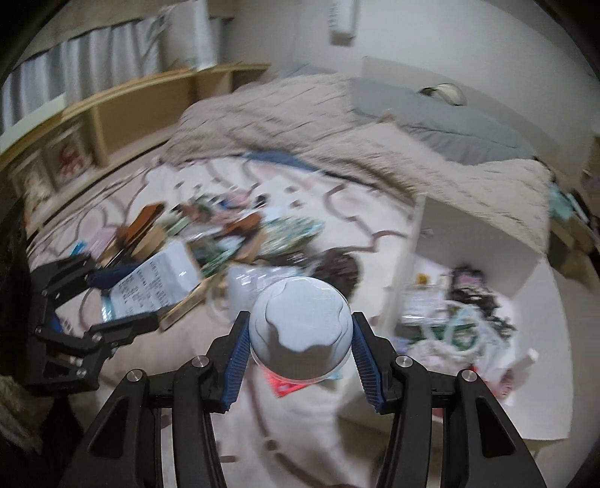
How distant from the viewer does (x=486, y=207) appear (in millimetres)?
328

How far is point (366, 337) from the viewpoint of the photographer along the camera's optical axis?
0.091 meters

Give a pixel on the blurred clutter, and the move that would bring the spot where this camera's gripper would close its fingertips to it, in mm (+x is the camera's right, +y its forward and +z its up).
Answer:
(240,232), offset (-93, 209, 73)

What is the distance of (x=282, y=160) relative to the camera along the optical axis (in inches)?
21.69

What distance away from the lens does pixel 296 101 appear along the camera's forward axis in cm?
66.8

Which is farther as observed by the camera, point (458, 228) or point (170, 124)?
point (170, 124)

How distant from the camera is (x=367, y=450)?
16.0cm

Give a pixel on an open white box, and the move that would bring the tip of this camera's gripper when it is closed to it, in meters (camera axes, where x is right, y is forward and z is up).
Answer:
(468, 240), offset (0.253, 0.155, 0.061)

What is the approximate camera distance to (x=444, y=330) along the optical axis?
0.205 m

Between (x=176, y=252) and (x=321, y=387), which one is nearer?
(x=176, y=252)

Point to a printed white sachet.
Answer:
[153,282]

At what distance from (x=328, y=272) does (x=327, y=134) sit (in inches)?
19.68

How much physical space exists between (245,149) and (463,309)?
66.3 centimetres

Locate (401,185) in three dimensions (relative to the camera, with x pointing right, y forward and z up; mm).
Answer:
(200, 416, 142)

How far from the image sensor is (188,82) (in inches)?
32.99

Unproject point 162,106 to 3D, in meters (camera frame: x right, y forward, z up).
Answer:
(-0.678, 0.800, 0.736)

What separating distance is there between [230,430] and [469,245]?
1.293ft

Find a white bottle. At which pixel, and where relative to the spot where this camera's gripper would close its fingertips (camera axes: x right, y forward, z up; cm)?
(300, 330), offset (-0.1, -4.3, 0.8)

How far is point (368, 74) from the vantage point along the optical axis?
0.814m

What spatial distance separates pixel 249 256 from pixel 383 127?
1.925 ft

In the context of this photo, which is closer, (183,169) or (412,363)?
(412,363)
